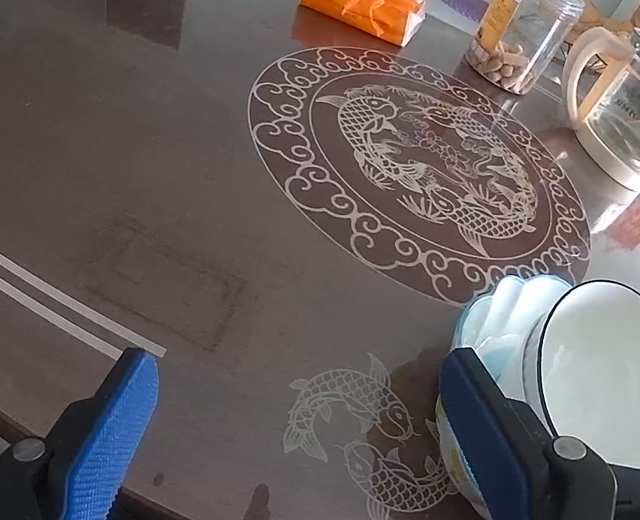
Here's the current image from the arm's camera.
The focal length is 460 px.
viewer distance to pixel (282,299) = 11.0 inches
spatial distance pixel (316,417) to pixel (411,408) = 2.3 inches
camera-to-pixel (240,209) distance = 12.2 inches
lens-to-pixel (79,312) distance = 9.2 inches
